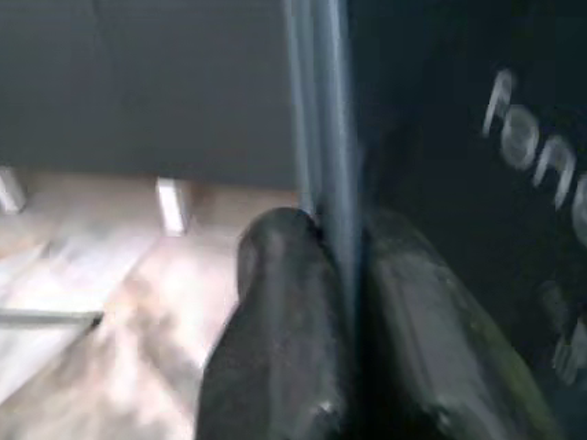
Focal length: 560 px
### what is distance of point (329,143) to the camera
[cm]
About 7.8 cm

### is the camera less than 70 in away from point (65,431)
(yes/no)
Yes

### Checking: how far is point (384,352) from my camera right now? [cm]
About 6.3 cm

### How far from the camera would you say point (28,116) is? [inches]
About 33.7 in

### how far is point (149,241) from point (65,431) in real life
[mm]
About 414 mm

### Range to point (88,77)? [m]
About 0.790 m

